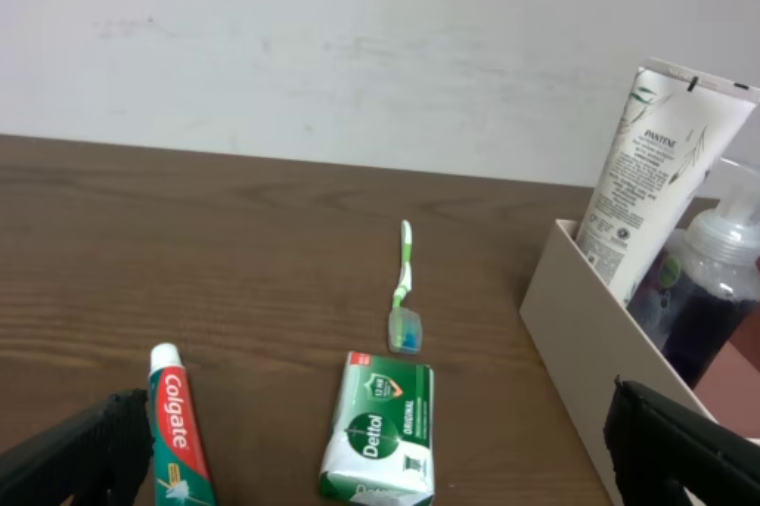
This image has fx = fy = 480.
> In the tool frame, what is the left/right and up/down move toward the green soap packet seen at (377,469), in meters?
0.004 meters to the right, then 0.134 meters down
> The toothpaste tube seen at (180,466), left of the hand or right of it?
Left
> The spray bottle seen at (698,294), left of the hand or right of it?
Right
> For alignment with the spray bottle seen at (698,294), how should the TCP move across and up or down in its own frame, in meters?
0.206 meters to the right, then 0.089 meters down
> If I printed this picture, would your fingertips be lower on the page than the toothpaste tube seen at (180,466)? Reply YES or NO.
NO
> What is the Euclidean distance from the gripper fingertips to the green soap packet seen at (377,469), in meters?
0.162 meters
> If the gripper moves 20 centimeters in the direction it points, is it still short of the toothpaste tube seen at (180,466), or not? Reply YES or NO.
NO
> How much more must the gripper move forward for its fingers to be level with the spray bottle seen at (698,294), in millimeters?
183 millimeters
